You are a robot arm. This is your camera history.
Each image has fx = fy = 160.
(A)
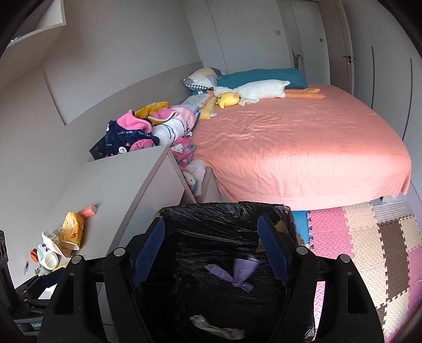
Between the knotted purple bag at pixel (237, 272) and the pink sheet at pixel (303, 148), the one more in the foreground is the knotted purple bag.
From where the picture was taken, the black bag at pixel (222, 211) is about 14 inches away.
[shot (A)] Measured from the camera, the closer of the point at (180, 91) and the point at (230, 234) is the point at (230, 234).
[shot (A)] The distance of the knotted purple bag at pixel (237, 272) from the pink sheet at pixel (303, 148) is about 26 inches.
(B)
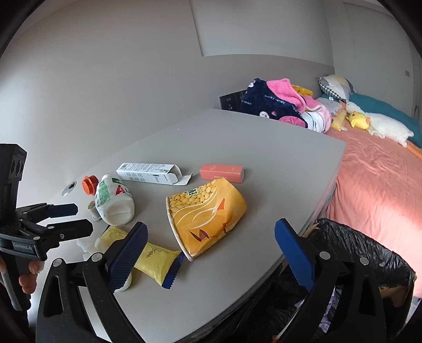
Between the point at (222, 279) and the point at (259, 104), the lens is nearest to the point at (222, 279).
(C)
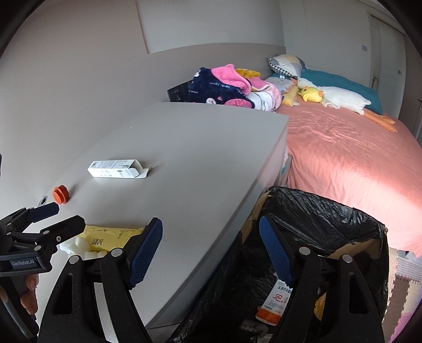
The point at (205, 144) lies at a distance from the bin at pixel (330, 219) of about 12 inches.
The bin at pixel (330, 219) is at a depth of 11 inches.
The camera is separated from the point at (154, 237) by 4 inches.
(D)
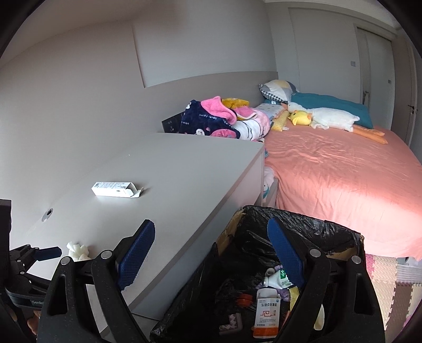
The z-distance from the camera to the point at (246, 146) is 17 inches.
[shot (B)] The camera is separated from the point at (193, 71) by 19 inches.
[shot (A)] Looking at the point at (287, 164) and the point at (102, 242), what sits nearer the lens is the point at (102, 242).
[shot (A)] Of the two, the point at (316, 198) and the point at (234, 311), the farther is the point at (316, 198).
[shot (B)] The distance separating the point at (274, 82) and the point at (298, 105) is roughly 5 inches.
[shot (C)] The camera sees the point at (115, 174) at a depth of 11 inches.
